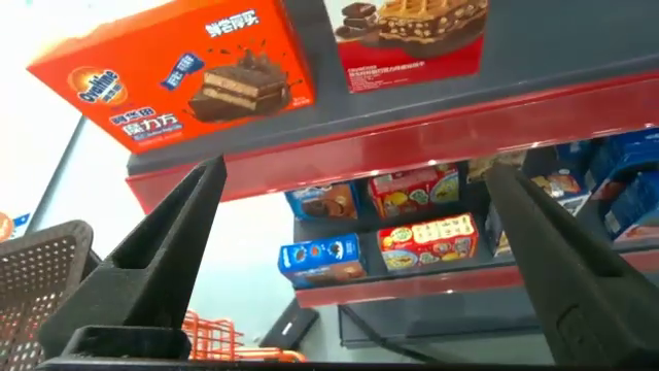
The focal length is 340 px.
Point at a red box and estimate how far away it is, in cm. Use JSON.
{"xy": [408, 40], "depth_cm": 22.3}
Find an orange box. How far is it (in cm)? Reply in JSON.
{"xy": [191, 68], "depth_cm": 22.7}
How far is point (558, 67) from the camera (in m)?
0.232
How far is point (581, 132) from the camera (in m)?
0.239
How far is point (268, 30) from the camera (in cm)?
21.0
